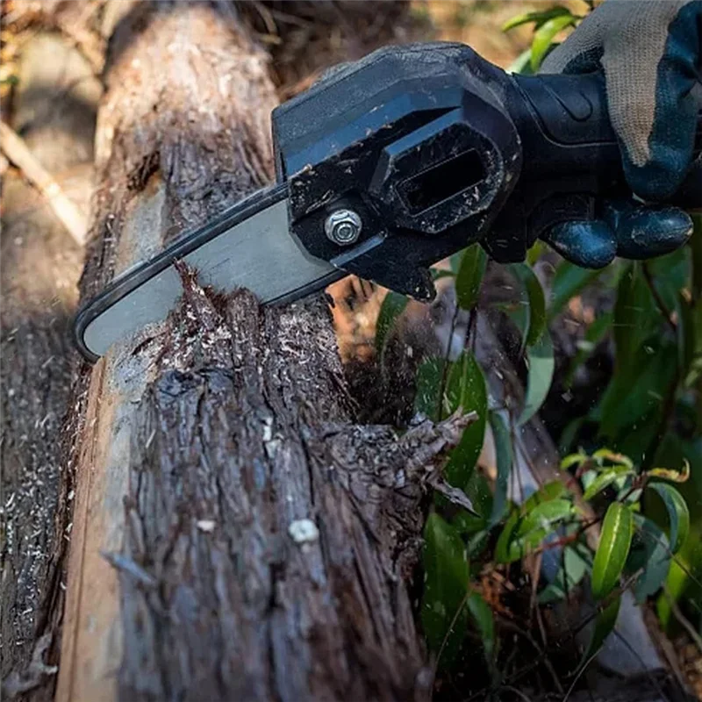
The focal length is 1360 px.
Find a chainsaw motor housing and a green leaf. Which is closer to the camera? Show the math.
Chainsaw motor housing: pixel (399, 159), depth ≈ 69.6 cm
Green leaf: pixel (444, 586), depth ≈ 79.2 cm
Depths: 69.6 < 79.2
Closer to the camera: chainsaw motor housing
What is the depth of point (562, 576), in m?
0.92
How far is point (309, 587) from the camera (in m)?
0.62
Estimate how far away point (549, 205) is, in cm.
76.3
